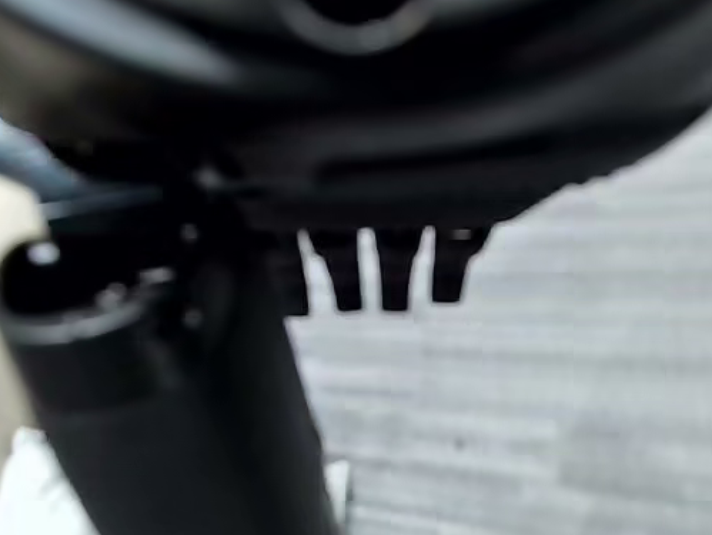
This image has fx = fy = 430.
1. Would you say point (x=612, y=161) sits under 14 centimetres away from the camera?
yes
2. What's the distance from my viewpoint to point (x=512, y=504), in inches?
20.5
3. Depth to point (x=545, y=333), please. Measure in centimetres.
60.4
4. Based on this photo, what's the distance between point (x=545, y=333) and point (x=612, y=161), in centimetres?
60.6
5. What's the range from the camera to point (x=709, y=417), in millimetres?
490
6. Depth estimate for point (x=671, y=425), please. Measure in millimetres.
500
